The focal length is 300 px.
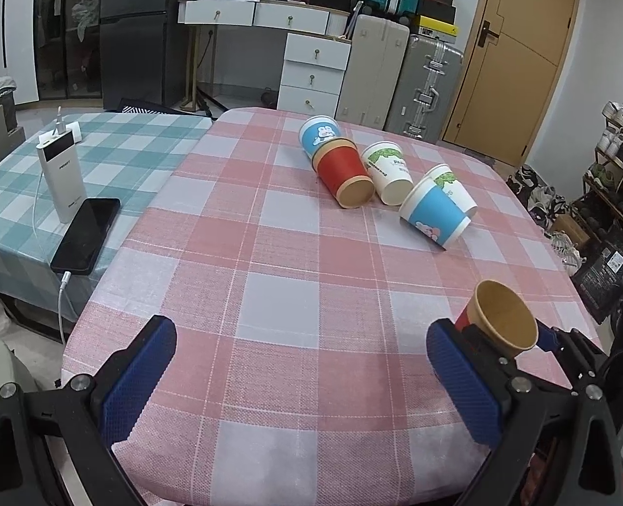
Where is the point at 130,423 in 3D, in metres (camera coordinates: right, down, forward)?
(-0.054, 0.054, 0.069)

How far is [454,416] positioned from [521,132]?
2770 mm

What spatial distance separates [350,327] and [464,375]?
19.6 cm

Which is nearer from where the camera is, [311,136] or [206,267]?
[206,267]

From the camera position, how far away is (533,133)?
2.020m

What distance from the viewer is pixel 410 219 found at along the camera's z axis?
1.274 ft

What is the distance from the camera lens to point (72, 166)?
14.39 inches

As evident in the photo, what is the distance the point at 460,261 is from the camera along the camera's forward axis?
1.239ft

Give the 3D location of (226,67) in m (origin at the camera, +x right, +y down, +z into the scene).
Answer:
(-0.608, -1.324, 1.800)

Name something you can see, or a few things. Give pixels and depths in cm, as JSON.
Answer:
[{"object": "phone", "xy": [86, 234], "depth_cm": 37.4}, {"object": "pink checked cloth", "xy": [308, 297], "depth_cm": 29.3}, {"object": "power bank", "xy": [62, 181], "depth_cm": 35.3}, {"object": "wooden door", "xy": [519, 41], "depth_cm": 148.5}]

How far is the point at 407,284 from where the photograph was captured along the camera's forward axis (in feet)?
1.080

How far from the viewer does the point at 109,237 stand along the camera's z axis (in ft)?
1.297

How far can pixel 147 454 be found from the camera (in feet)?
0.513

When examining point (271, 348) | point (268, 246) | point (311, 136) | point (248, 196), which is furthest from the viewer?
point (311, 136)

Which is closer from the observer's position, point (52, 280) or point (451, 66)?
point (52, 280)

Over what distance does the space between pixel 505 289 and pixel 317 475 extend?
216 millimetres

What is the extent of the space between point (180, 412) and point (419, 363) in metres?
0.210

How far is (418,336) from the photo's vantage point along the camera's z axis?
28.1 centimetres
